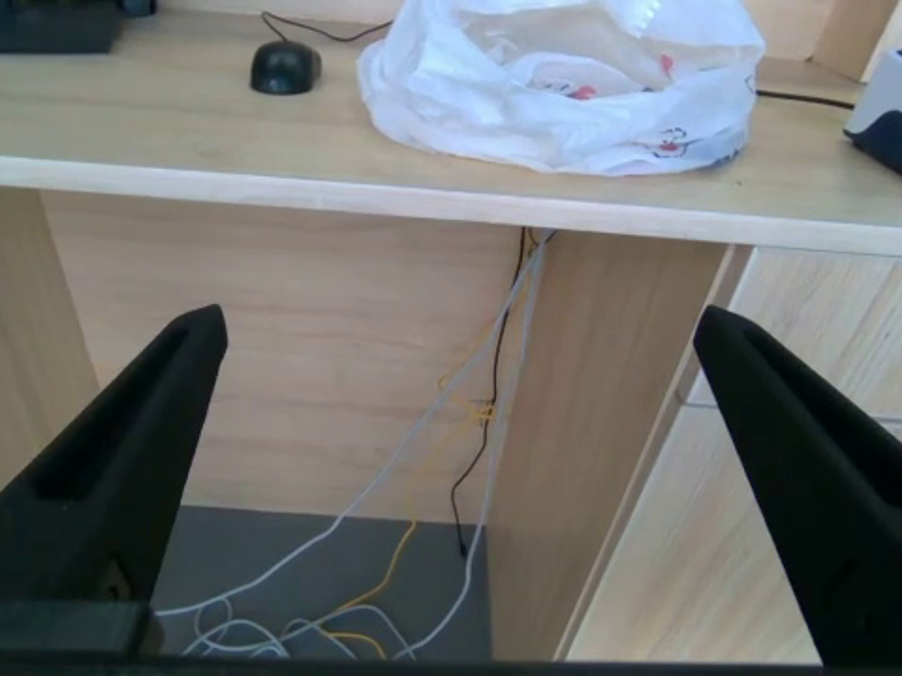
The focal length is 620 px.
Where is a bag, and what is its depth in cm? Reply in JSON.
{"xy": [560, 76], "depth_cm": 57.3}
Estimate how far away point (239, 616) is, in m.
1.18
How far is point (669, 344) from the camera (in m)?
0.49
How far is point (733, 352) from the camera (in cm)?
11.9
